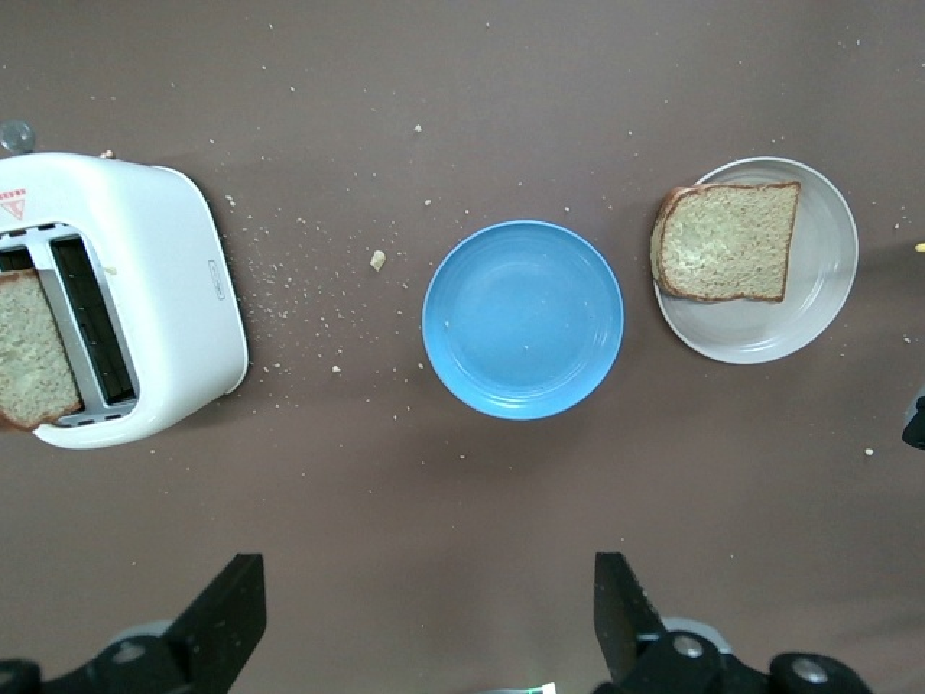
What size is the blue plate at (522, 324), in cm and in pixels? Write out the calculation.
Physical size: about 19.6 cm
Edge pixels: (452, 391), (594, 249)
Size in pixels = sqrt((594 - 452)^2 + (391 - 249)^2) = 201 px
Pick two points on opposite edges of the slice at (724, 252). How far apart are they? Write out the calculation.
Physical size: about 10.7 cm
Edge pixels: (723, 300), (726, 184)
Size in pixels = sqrt((726 - 723)^2 + (300 - 184)^2) = 116 px
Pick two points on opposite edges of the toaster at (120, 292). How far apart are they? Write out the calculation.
Physical size: about 21.0 cm
Edge pixels: (91, 156), (150, 433)
Size in pixels = sqrt((150 - 91)^2 + (433 - 156)^2) = 283 px
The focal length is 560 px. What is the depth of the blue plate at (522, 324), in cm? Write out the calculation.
Distance from the camera = focal length * physical size / size in pixels = 560 * 19.6 / 201 = 54.6 cm
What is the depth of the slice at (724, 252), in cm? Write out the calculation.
Distance from the camera = focal length * physical size / size in pixels = 560 * 10.7 / 116 = 51.7 cm
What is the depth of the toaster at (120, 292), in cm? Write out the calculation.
Distance from the camera = focal length * physical size / size in pixels = 560 * 21.0 / 283 = 41.6 cm
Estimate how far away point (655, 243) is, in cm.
51.6
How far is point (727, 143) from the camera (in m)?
0.535
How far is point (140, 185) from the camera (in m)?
0.440
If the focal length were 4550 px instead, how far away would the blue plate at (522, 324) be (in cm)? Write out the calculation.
Distance from the camera = focal length * physical size / size in pixels = 4550 * 19.6 / 201 = 443.7 cm
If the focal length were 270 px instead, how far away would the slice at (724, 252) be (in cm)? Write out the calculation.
Distance from the camera = focal length * physical size / size in pixels = 270 * 10.7 / 116 = 24.9 cm
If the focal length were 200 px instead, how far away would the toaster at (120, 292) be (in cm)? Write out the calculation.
Distance from the camera = focal length * physical size / size in pixels = 200 * 21.0 / 283 = 14.8 cm
